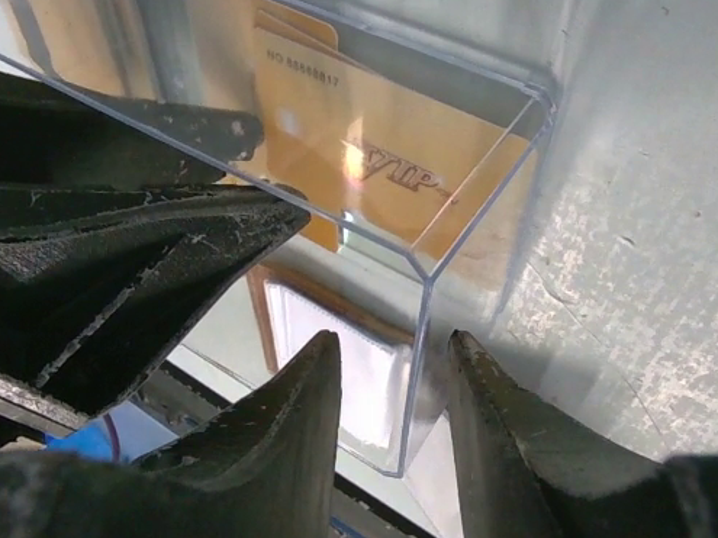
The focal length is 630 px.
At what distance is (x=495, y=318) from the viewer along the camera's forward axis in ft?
0.67

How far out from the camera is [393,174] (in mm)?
183

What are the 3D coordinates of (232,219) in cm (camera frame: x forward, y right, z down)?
(16.4, -3.3, -1.3)

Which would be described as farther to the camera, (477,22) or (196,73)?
(196,73)

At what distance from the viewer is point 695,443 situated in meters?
0.19

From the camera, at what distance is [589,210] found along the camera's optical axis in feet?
0.51

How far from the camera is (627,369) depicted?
18.4 centimetres

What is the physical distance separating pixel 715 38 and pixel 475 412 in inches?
3.31

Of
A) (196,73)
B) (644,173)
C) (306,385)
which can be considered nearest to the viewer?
(306,385)

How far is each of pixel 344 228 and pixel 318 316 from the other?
5.2 centimetres

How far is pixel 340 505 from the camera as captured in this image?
1.400 feet

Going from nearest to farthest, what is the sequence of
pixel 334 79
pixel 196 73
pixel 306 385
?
pixel 306 385
pixel 334 79
pixel 196 73

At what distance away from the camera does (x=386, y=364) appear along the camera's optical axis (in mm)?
248

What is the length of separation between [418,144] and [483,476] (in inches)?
4.18

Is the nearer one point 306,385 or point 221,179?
point 306,385

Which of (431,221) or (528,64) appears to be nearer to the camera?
(528,64)

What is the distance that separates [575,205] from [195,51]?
5.01 inches

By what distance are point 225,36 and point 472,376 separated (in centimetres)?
13.3

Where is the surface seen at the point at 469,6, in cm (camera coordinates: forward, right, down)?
(13.9, 2.5, -5.9)

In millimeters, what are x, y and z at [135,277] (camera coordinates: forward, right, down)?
(157, -55, 2)

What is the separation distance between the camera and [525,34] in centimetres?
13.5

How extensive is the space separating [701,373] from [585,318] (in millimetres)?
35

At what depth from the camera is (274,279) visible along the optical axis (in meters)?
0.26
